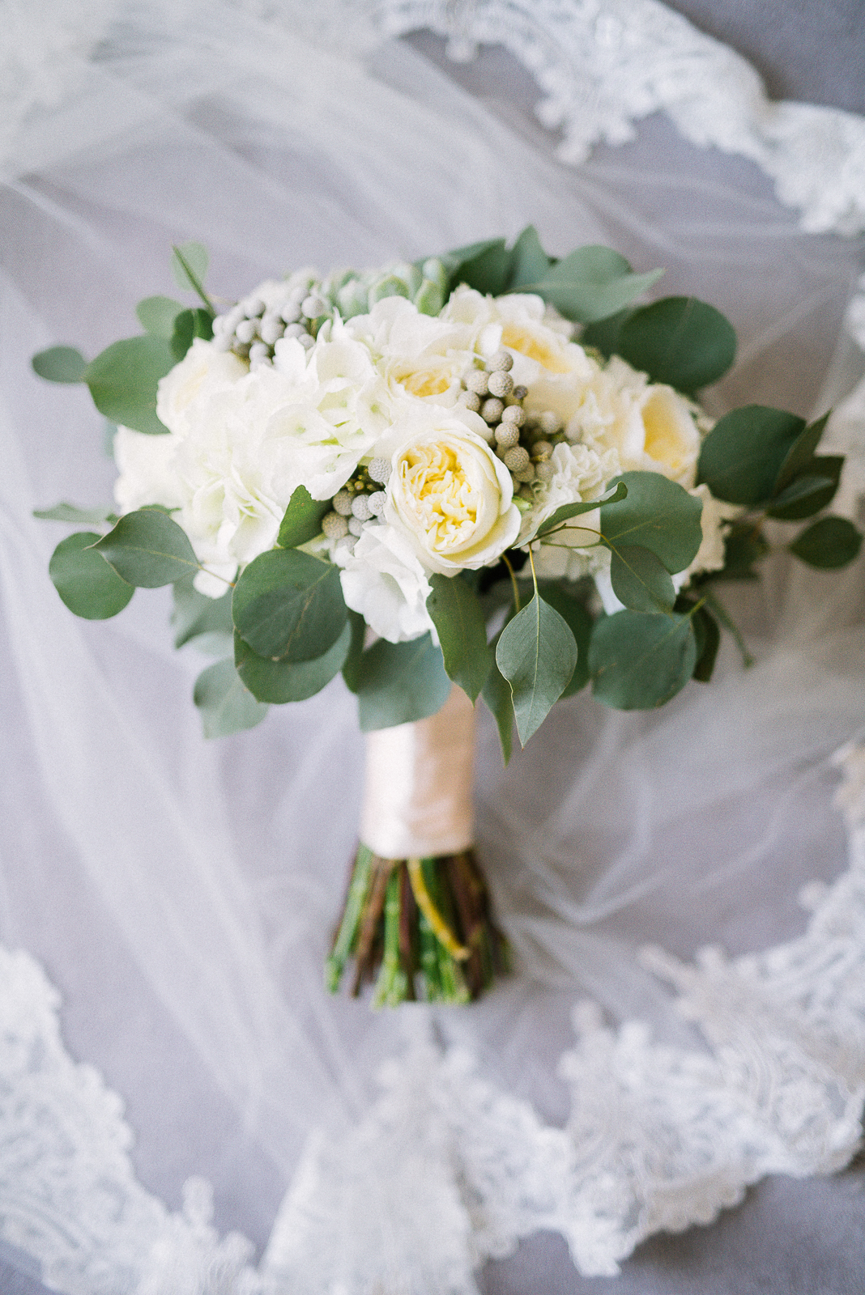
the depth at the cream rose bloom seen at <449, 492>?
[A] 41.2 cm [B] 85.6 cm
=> A
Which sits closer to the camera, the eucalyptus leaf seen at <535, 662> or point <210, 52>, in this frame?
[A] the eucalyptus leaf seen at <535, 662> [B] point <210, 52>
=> A
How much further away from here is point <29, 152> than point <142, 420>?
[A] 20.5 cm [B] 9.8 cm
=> B
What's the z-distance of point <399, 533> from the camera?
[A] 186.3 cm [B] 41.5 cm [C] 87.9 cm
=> B
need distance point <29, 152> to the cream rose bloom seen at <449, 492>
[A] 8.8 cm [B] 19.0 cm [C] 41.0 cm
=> C
